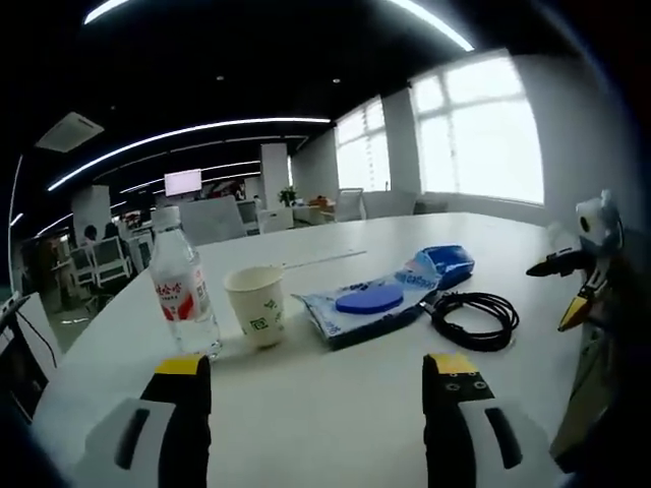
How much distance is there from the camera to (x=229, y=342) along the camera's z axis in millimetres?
251

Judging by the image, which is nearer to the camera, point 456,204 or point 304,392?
point 304,392

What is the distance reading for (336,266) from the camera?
1.659ft

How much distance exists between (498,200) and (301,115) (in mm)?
4026

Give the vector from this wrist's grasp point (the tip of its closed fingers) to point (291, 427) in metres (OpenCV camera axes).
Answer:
(-0.021, 0.087, 0.011)

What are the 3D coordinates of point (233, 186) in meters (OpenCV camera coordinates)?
(-2.357, -1.951, 5.272)

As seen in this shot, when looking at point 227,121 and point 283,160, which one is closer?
point 227,121

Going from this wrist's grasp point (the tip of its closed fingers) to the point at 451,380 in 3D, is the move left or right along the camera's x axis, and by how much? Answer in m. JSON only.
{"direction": "right", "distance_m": 0.059}

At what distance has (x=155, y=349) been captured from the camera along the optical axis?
0.726 ft

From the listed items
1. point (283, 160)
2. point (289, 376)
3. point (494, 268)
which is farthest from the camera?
point (283, 160)

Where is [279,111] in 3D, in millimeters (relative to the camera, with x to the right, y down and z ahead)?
(-852, -3026, 3621)

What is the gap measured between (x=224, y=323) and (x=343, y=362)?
19.0cm

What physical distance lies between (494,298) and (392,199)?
183.8 centimetres

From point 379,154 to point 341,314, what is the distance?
3621 mm

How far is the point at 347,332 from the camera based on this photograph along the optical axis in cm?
23.4

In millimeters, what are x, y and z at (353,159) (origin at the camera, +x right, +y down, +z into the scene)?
(655, -2003, 3981)

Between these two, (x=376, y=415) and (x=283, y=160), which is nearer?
(x=376, y=415)

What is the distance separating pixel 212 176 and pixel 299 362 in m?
5.978

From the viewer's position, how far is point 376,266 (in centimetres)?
48.2

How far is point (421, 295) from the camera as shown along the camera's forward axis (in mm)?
288

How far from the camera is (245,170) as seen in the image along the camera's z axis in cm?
533.6

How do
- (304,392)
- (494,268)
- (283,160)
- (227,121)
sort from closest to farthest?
(304,392) → (494,268) → (227,121) → (283,160)

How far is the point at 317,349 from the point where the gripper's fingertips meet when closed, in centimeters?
12.3

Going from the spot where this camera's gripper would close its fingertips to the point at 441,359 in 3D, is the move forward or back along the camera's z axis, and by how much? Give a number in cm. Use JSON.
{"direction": "back", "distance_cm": 3.6}

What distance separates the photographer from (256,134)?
4.499 m

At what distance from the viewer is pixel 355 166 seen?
3967 mm

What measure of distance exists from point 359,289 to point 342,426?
250mm
